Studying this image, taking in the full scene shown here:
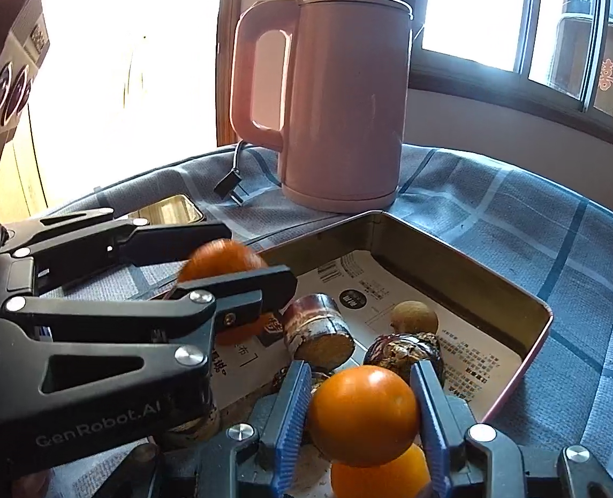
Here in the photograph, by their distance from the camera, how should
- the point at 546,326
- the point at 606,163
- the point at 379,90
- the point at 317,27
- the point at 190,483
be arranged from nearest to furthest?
1. the point at 190,483
2. the point at 546,326
3. the point at 317,27
4. the point at 379,90
5. the point at 606,163

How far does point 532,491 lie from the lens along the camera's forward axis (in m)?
0.048

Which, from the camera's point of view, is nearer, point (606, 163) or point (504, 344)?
point (504, 344)

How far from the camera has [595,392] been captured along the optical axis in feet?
0.458

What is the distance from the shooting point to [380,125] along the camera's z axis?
12.22 inches

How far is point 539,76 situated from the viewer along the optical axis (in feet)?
3.509

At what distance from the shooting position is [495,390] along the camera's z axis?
152 mm

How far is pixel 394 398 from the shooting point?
89mm

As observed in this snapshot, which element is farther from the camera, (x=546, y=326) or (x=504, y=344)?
(x=504, y=344)

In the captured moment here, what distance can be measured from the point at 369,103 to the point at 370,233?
0.141 meters

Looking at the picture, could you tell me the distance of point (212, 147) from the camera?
1058mm

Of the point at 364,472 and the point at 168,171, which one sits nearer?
the point at 364,472

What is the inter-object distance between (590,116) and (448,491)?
6.383 feet

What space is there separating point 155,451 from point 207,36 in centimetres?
109.7

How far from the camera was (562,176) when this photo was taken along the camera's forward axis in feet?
4.079

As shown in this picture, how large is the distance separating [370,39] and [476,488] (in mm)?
327

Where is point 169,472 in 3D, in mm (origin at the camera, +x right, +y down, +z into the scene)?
(-37, 53, 63)

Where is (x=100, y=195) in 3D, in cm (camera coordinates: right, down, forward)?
(-24.0, -6.7, 32.5)

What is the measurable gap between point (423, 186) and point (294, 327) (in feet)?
0.926

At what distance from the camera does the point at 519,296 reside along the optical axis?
0.530 ft

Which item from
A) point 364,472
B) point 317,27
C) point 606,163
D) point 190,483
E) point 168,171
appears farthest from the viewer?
point 606,163

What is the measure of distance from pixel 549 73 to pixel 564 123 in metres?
0.257

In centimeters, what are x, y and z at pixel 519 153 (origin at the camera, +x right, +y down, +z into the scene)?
(88.7, -44.0, 115.4)
